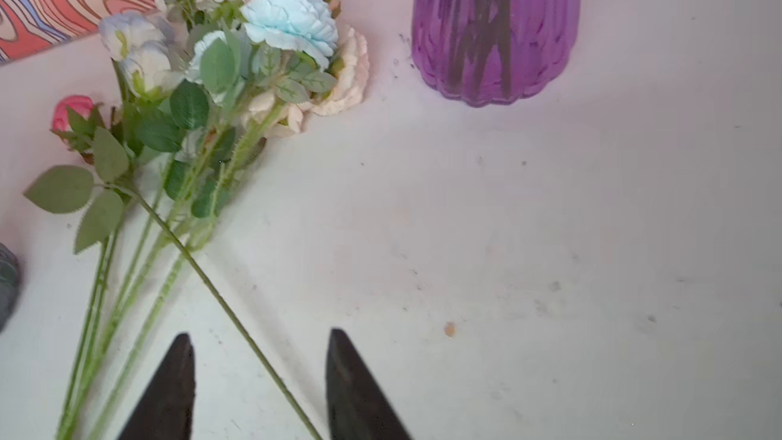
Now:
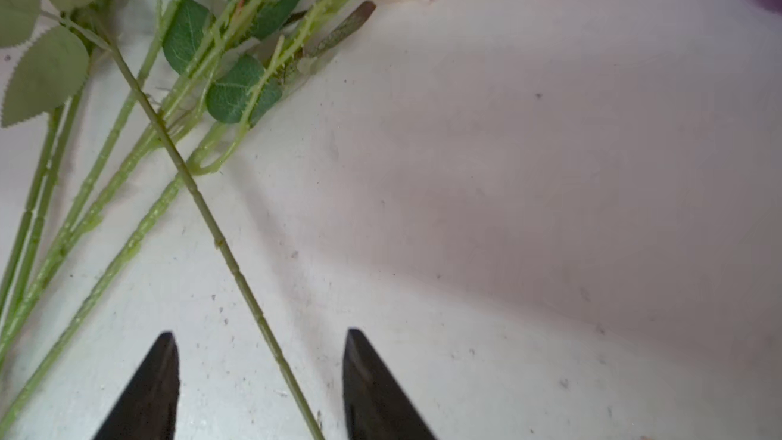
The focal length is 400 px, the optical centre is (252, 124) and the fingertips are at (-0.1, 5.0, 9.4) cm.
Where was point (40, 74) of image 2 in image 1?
[96, 220]
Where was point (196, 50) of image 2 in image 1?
[182, 184]
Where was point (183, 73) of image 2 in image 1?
[176, 198]
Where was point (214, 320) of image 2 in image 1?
[212, 344]
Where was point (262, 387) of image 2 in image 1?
[247, 376]
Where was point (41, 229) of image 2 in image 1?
[99, 319]
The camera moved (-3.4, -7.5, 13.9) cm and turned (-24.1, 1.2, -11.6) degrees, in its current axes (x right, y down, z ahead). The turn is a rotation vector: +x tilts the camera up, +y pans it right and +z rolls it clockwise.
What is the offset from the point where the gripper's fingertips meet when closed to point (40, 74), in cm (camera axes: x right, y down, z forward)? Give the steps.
Match in image 1: (96, 220)
Lens distortion: small, but non-square pixels can throw off triangulation
Depth ≈ 20.1 cm
Right of the camera = (x - centre x) * depth / focal length = (40 - 252) * 20.1 / 400 = -10.7 cm
Down from the camera = (y - centre y) * depth / focal length = (74 - 124) * 20.1 / 400 = -2.5 cm
Offset = (right, down, depth) - fingertips = (-10.7, -2.5, 20.1) - (-0.1, 5.0, 9.4) = (-10.6, -7.5, 10.7) cm
Would the fingertips close on that exact spot? no
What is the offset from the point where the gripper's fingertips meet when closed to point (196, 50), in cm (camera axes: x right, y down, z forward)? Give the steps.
Match in image 1: (182, 184)
Lens distortion: small, but non-square pixels can throw off triangulation
Depth ≈ 18.6 cm
Right of the camera ≈ -2.6 cm
Down from the camera ≈ -3.2 cm
Offset = (right, down, depth) - fingertips = (-2.6, -3.2, 18.6) - (-0.1, 5.0, 9.4) = (-2.5, -8.2, 9.2) cm
Would the fingertips close on that exact spot? no
